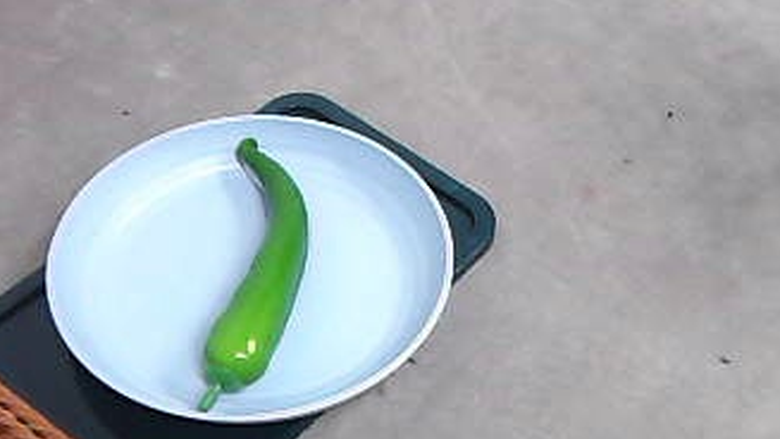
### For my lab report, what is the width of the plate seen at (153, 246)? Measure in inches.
8.0

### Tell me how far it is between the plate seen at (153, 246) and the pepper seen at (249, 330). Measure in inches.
3.7

